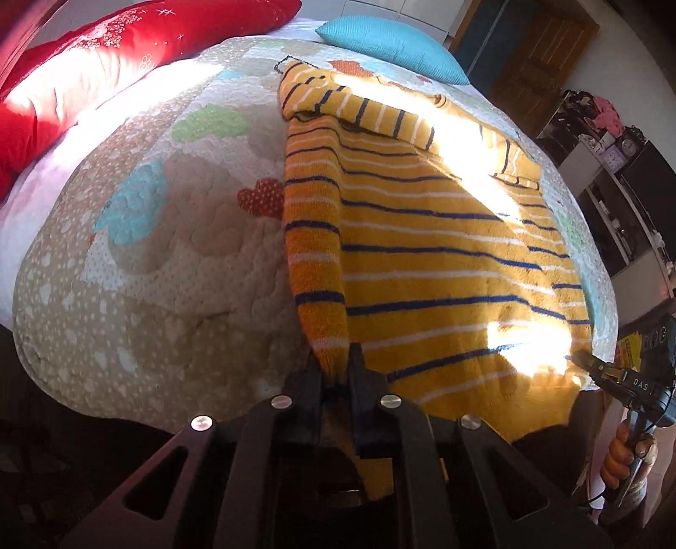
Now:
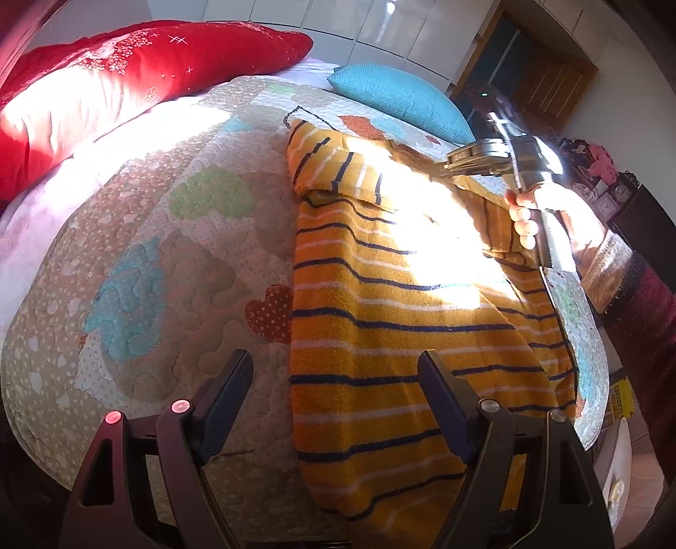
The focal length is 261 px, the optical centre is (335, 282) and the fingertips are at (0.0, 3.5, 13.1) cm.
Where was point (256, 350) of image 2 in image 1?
[244, 223]
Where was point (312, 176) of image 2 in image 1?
[299, 100]
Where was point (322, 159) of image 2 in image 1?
[308, 88]
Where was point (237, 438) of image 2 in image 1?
[221, 298]
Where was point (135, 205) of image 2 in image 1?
[141, 141]
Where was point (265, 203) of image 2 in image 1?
[258, 126]
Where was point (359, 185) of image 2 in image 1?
[343, 106]
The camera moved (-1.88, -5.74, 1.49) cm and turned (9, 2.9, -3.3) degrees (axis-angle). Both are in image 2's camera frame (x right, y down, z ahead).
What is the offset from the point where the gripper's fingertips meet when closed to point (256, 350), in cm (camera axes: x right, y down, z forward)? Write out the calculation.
Match in image 1: (244, 223)
Lens distortion: too large to triangulate
Estimated depth ≈ 14.6 cm
Right of the camera ≈ -4.7 cm
Down from the camera ≈ 4.0 cm
From the fingertips = (right, down, depth) - fingertips = (-4.7, 4.0, 14.6) - (0.0, 3.5, 13.1) = (-4.7, 0.5, 1.5) cm
Between the fingers? maybe
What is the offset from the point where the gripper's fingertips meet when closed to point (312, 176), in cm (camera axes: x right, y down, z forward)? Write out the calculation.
Match in image 1: (299, 100)
Lens distortion: too large to triangulate
Estimated depth ≈ 23.9 cm
Right of the camera ≈ -2.3 cm
Down from the camera ≈ -10.4 cm
From the fingertips = (right, down, depth) - fingertips = (-2.3, -10.4, 23.9) - (0.0, 3.5, 13.1) = (-2.3, -13.9, 10.8) cm
Between the fingers? no
